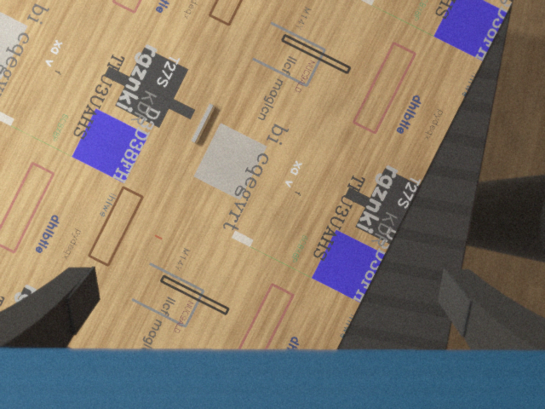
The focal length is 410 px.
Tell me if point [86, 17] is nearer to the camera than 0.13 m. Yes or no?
No.
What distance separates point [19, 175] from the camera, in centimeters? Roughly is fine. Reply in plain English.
In camera coordinates, point [19, 175] has a depth of 30 cm.
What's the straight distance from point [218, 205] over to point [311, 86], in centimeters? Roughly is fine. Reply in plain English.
A string stretched from point [218, 205] to point [311, 86] would measure 11 cm.
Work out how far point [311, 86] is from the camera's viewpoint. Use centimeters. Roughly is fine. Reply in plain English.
Along the camera's viewing axis, point [311, 86] is 30 cm out.
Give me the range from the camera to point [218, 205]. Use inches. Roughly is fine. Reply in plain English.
Point [218, 205] is at a depth of 12 in.
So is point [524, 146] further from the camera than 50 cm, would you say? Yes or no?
Yes.
